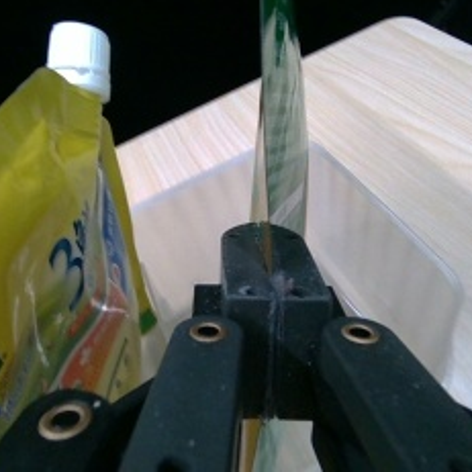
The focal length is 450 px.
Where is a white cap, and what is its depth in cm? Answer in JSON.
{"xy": [78, 58], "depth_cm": 14.1}
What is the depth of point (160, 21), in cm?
80.9
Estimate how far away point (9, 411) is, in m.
0.106
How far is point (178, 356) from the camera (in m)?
0.065
